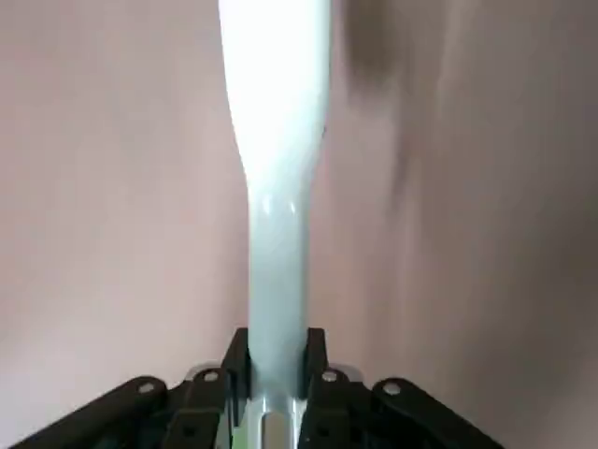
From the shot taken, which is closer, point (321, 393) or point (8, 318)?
point (321, 393)

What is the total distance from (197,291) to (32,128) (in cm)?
20.0

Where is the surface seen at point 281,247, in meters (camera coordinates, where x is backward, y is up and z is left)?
(-0.143, -0.007, 0.007)

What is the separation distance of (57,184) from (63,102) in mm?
78

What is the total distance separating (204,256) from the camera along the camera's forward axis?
0.327 metres

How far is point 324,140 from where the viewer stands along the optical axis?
24.9 centimetres

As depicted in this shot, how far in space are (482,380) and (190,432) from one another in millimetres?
333

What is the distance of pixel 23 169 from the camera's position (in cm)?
33.0

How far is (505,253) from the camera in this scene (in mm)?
277

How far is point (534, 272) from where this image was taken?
28.1 cm

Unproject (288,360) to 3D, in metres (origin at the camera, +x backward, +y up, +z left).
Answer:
(-0.150, -0.054, 0.005)

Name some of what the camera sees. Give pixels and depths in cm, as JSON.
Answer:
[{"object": "brush handle", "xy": [278, 187], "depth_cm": 13.9}]

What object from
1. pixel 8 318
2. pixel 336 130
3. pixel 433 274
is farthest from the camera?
pixel 8 318

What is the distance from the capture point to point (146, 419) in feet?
0.322

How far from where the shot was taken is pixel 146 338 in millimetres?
388

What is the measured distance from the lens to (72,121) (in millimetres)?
297

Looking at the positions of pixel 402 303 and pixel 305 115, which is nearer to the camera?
pixel 305 115

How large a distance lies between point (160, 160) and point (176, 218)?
5.2cm
